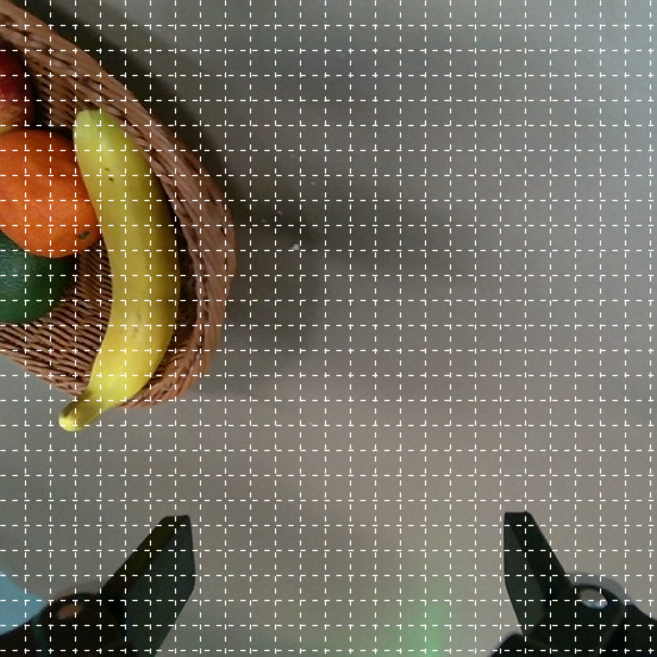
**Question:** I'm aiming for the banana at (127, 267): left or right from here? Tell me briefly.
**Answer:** Should be left.

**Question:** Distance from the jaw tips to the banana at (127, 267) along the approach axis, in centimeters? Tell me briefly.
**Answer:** Approx. 18.1 cm.

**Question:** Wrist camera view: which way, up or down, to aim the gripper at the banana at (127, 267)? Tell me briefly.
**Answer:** Move the hand up.

